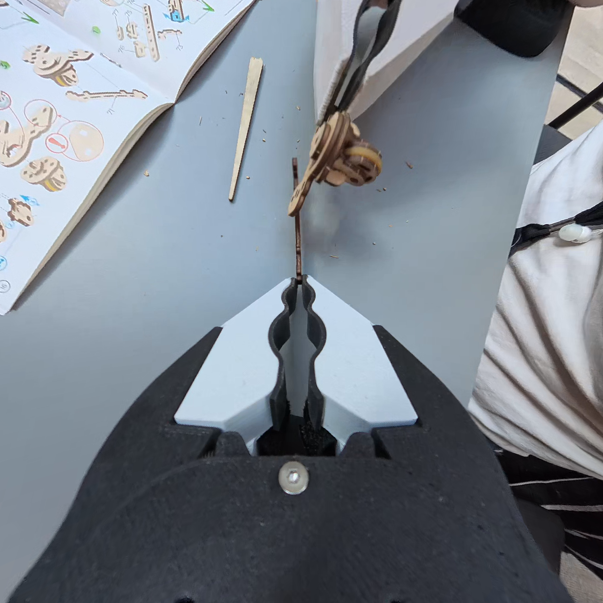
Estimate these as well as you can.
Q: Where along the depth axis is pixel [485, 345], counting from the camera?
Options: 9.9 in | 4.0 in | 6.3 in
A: 9.9 in
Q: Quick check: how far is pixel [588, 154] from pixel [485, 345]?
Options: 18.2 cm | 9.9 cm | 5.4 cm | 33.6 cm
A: 18.2 cm
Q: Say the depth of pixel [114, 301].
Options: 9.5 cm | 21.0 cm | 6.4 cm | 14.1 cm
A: 14.1 cm
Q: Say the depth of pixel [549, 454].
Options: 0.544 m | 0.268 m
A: 0.268 m
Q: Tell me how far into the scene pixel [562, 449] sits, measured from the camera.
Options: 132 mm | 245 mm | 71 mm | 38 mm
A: 245 mm
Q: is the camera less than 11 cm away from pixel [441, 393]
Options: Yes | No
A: Yes
